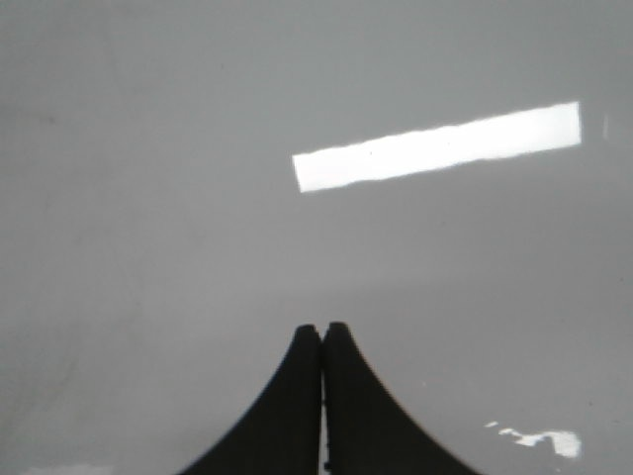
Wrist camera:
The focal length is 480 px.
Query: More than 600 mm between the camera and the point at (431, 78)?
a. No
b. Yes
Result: a. No
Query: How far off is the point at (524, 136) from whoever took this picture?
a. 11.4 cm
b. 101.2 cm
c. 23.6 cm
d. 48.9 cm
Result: c. 23.6 cm
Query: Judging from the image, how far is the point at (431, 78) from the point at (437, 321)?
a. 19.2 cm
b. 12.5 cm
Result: b. 12.5 cm
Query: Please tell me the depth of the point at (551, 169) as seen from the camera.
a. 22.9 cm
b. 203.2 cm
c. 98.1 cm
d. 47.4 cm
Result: a. 22.9 cm
